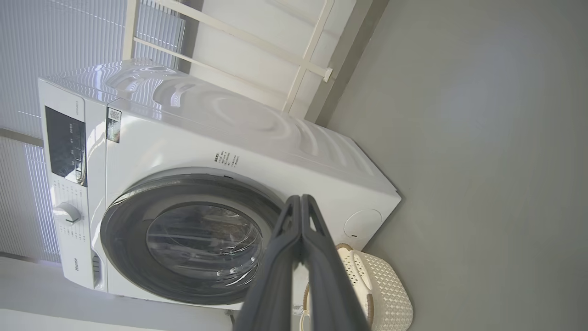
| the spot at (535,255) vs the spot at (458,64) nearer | The spot at (535,255). |
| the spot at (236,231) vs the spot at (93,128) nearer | The spot at (93,128). |
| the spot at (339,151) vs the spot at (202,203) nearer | The spot at (202,203). |
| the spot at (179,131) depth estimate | 41.0cm. |
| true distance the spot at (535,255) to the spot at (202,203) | 57.4cm. |
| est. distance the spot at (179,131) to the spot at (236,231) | 31.0cm. |
